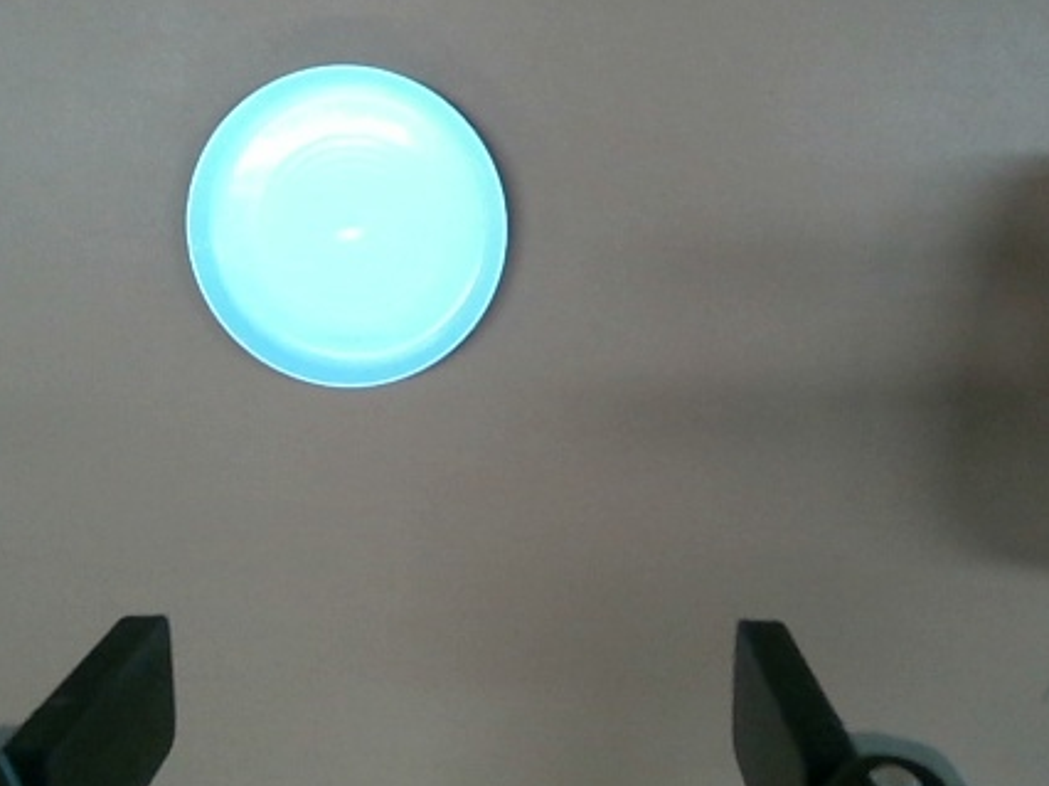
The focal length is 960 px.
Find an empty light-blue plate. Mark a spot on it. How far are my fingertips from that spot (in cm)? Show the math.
Where the fingertips would meet: pixel (452, 674), depth ≈ 16.4 cm
Empty light-blue plate: pixel (350, 225), depth ≈ 56.6 cm
Forward = object depth - fingertip depth = 56.6 - 16.4 = 40.2 cm
Right of the fingertips ≈ -8.5 cm
Down from the fingertips ≈ -11.4 cm
Distance = √(forward² + right² + down²) = √(40.2² + (-8.5)² + (-11.4)²) = 42.6 cm
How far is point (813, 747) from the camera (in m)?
0.115
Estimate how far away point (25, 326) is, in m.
0.582
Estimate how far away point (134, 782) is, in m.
0.138
